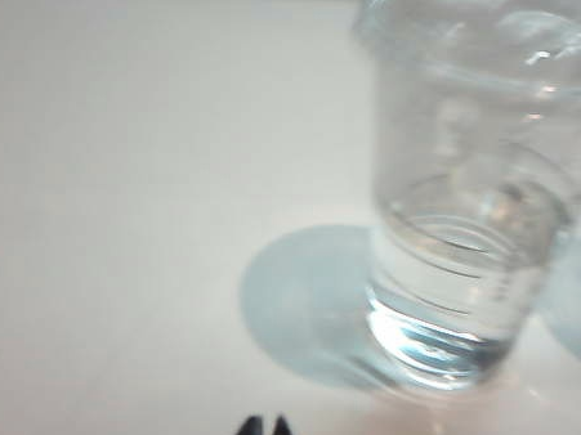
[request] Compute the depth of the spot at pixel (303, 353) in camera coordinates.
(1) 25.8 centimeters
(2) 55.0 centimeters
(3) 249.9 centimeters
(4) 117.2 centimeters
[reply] 1
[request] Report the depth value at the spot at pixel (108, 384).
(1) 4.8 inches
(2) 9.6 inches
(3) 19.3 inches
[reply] 2
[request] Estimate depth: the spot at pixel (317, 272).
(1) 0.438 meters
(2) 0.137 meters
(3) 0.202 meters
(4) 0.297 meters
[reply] 4
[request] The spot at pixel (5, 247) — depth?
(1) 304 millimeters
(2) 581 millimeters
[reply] 1
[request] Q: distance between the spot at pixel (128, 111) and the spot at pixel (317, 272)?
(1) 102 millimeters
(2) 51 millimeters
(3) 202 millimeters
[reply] 3
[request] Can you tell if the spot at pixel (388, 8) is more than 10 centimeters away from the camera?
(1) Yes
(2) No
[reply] 1
